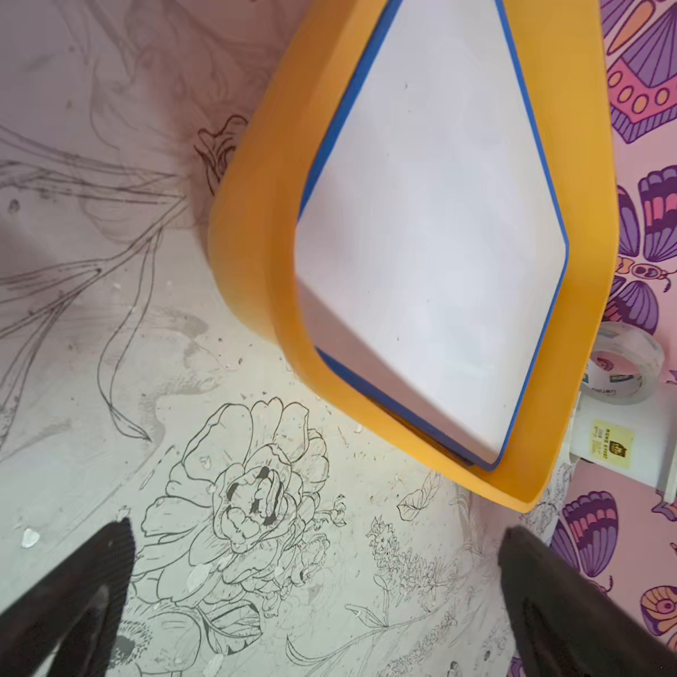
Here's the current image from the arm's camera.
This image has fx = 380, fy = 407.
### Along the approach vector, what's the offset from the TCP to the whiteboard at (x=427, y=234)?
0.143 metres

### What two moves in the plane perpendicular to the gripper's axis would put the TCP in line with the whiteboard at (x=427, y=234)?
0.059 metres to the right, then 0.039 metres up

